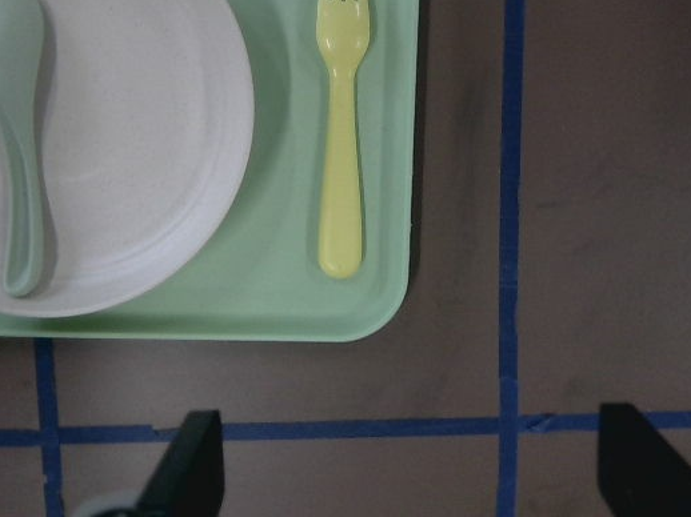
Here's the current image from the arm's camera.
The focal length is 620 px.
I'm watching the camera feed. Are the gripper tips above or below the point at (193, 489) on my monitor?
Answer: above
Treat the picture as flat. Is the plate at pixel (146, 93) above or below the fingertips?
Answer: above
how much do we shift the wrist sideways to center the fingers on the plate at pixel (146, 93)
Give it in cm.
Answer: 12.0 centimeters to the left
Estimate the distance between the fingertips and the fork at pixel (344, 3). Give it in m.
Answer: approximately 0.208 meters
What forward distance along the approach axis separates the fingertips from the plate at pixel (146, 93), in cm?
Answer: approximately 15.7 centimeters
